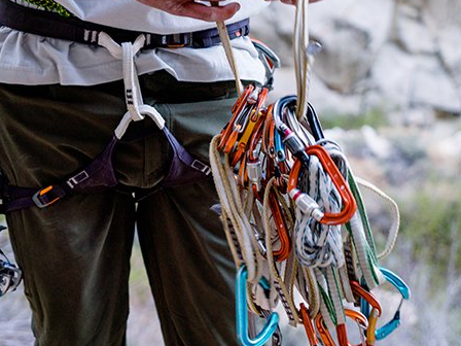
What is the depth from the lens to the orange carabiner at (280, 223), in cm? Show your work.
Edges: (275, 195), (280, 261)
True size parallel to the image plane ≈ 7.9 cm
Size in pixels = √((280 − 275)² + (261 − 195)²) = 66 px
Focal length ≈ 780 px
Distance from the camera = focal length × true size ÷ size in pixels = 780 × 7.9 ÷ 66 = 93.4 cm
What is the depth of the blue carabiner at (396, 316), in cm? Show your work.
Edges: (405, 282), (375, 339)
True size parallel to the image plane ≈ 7.6 cm
Size in pixels = √((405 − 375)² + (339 − 282)²) = 64 px
Distance from the camera = focal length × true size ÷ size in pixels = 780 × 7.6 ÷ 64 = 92.6 cm
